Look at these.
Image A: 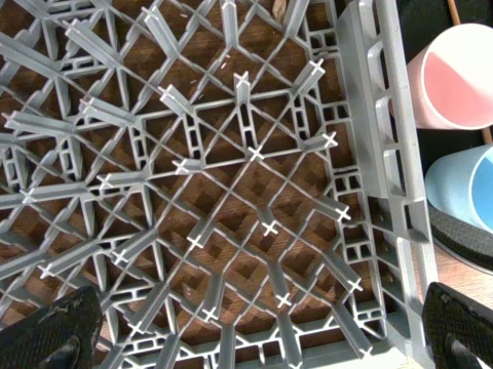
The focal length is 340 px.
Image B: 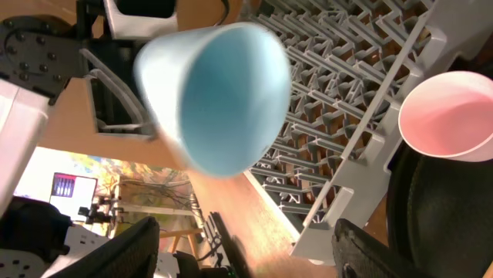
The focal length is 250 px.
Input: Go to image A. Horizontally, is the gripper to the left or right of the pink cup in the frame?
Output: Left
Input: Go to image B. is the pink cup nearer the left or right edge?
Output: Right
